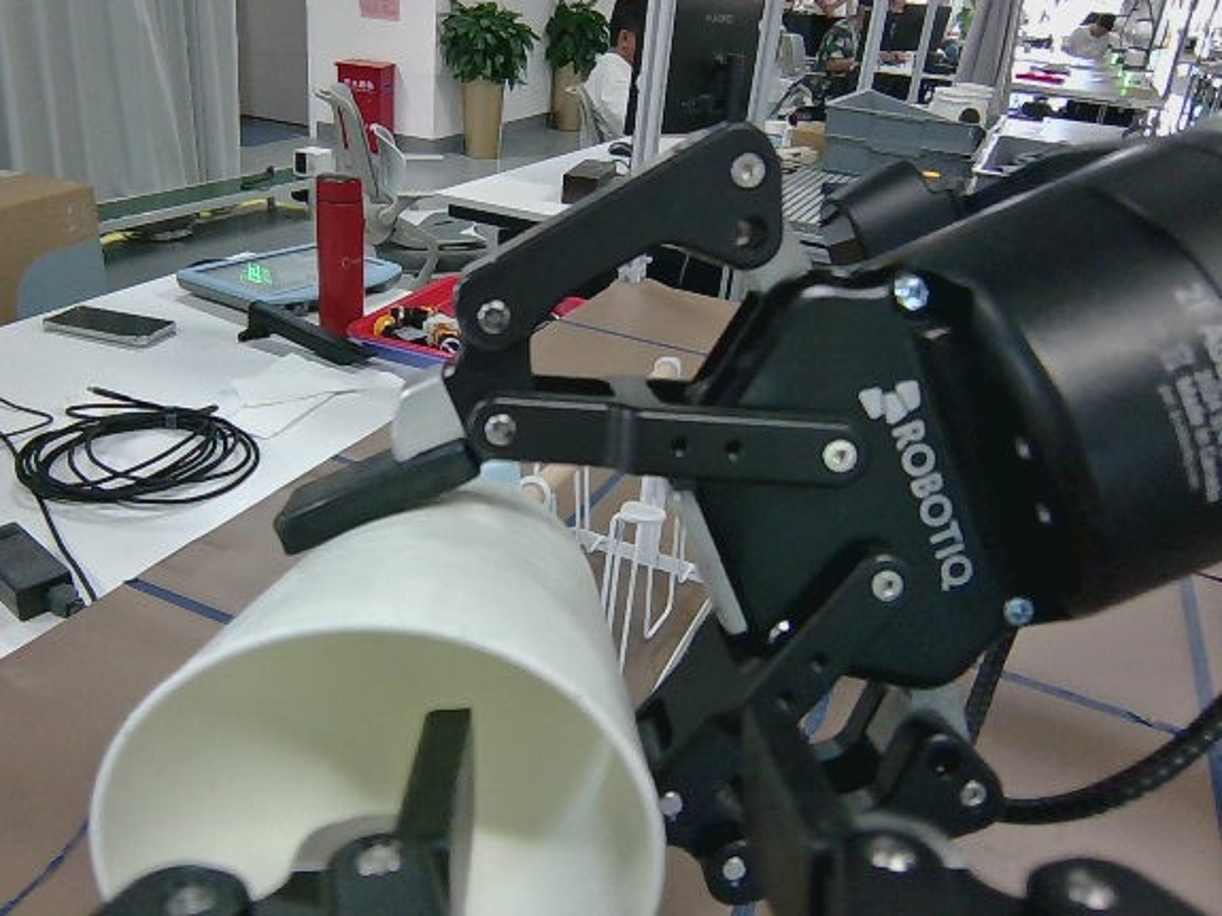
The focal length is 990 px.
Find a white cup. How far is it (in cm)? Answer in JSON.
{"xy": [460, 602], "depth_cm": 13.9}
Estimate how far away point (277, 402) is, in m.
1.183
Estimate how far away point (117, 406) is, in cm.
111.4
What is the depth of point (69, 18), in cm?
374.0
